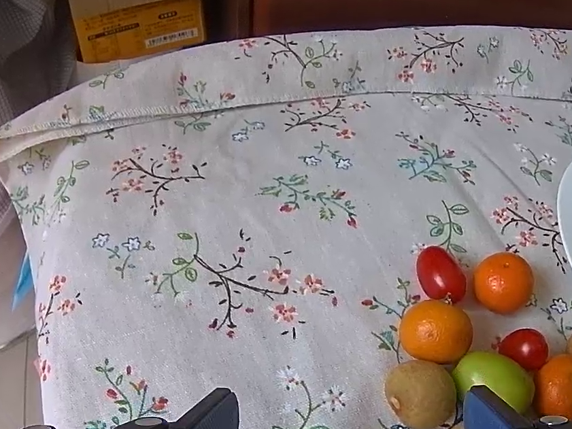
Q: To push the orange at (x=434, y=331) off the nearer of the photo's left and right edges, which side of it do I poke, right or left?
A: left
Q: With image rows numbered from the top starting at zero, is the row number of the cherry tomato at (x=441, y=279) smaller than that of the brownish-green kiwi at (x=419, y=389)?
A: yes
